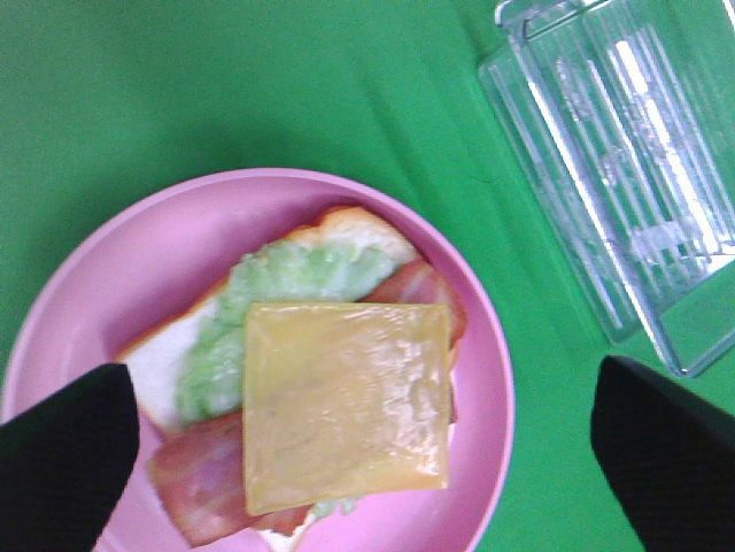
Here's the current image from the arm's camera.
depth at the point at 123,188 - 24.6 cm
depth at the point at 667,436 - 9.6 cm
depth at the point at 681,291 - 34.3 cm
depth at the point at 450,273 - 26.5 cm
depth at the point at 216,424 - 22.8 cm
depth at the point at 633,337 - 32.8 cm
